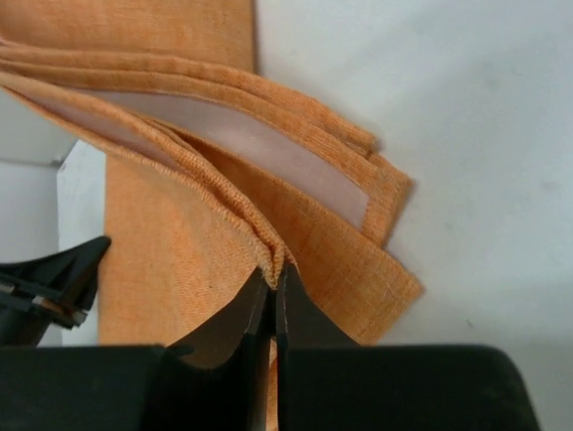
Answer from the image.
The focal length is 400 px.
The camera sees the spot at pixel (x=348, y=103) at a depth of 8.9 inches.
From the lens, the spot at pixel (x=369, y=122) is about 8.5 inches away.
The vector from the spot at pixel (x=257, y=60) to the spot at pixel (x=247, y=157) has a length of 3.4 inches.
The z-distance from the camera to the spot at pixel (x=449, y=220) is 7.1 inches.
Looking at the spot at pixel (x=257, y=60) and the spot at pixel (x=281, y=341), what sits nearer the lens is the spot at pixel (x=281, y=341).
The distance between the camera and the spot at pixel (x=421, y=381) comes out to 1.2 inches.
The spot at pixel (x=247, y=157) has a depth from the camera of 9.8 inches.
